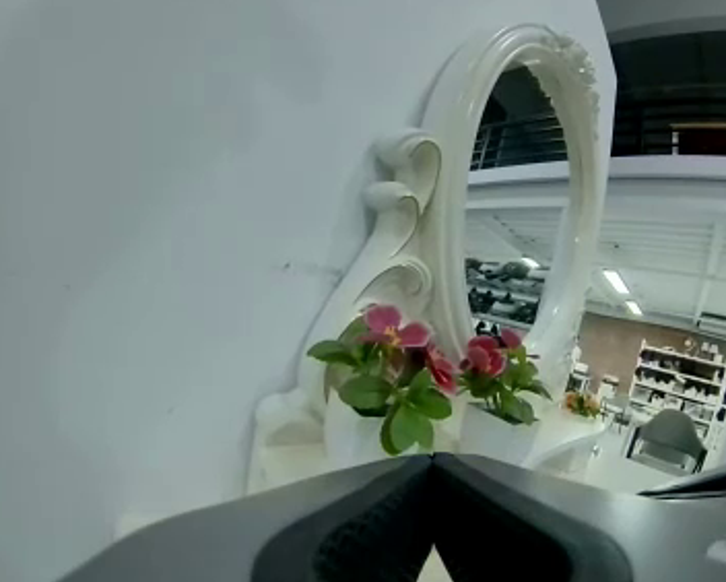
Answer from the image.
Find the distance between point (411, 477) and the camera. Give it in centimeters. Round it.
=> 9
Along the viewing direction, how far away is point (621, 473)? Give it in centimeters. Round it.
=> 48
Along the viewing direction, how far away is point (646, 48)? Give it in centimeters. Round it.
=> 209
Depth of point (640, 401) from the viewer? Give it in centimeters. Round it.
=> 442
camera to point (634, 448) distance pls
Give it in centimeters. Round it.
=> 156
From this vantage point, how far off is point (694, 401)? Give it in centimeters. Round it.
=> 367
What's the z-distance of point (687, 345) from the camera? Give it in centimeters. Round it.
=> 392
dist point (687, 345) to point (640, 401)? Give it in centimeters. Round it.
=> 150
